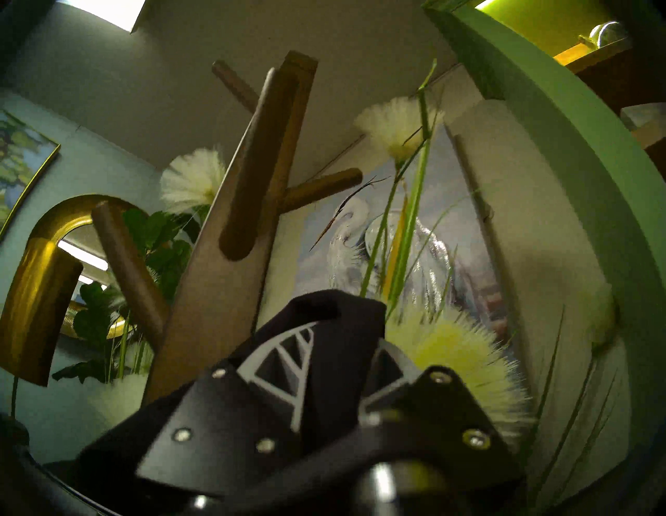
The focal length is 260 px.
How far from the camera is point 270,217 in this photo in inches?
8.91

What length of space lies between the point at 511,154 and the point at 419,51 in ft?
2.233

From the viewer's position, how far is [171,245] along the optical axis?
3.405 ft

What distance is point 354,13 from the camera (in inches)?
31.76

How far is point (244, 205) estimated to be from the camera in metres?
0.188

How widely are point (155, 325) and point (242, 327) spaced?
0.199ft

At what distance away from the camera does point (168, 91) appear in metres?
1.065

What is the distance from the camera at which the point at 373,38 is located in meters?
0.888

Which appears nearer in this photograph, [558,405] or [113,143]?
[558,405]

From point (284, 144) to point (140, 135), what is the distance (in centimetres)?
152.4

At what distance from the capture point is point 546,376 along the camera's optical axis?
13.97 inches

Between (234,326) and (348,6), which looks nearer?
(234,326)

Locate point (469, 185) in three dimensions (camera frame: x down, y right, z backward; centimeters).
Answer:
(-17.7, 35.3, -60.3)

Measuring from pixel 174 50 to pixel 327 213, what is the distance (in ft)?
3.246

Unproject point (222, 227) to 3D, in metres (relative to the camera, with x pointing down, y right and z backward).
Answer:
(-0.023, -0.086, -0.201)

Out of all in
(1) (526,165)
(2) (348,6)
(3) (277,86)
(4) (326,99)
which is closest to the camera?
(3) (277,86)

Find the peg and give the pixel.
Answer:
(249, 202)

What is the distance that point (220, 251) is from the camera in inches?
7.54
